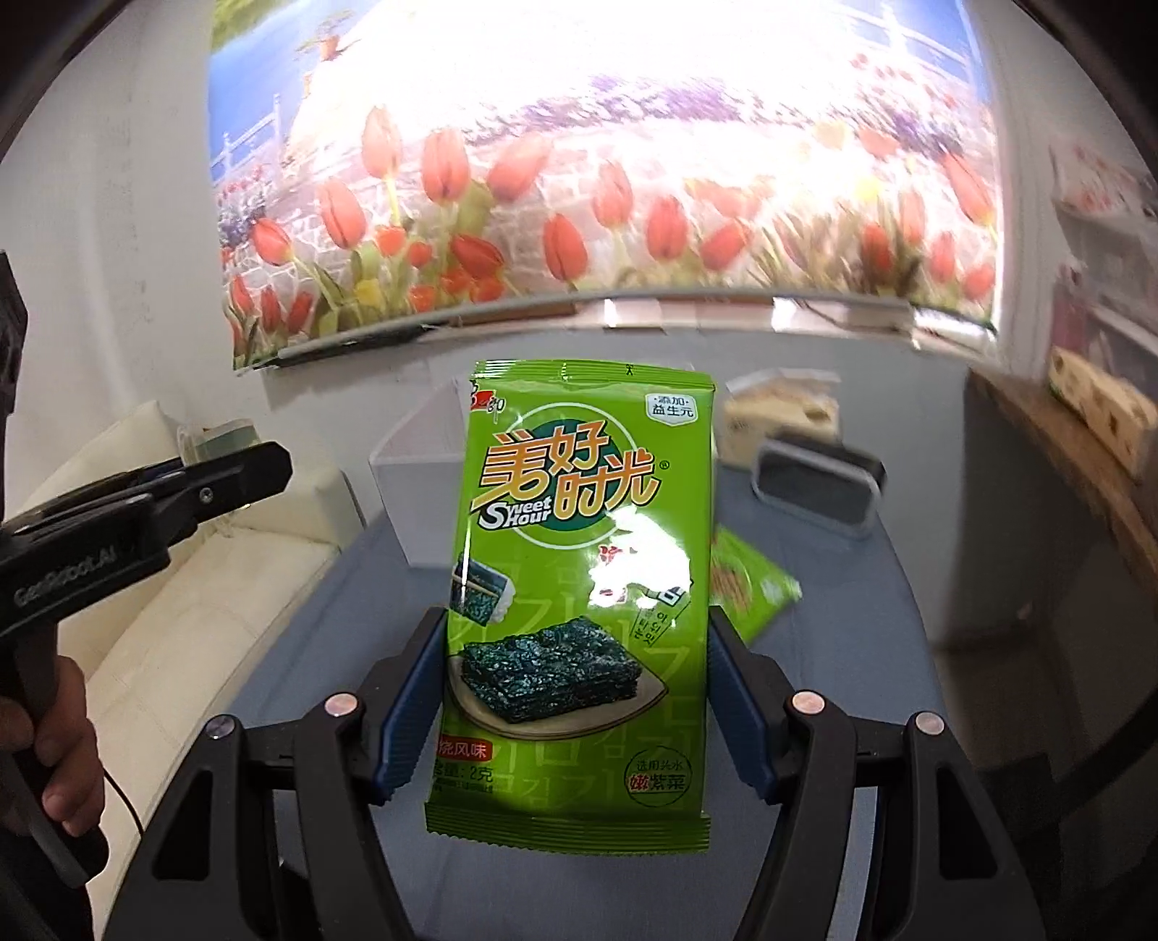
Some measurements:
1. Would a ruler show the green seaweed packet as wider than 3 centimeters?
yes
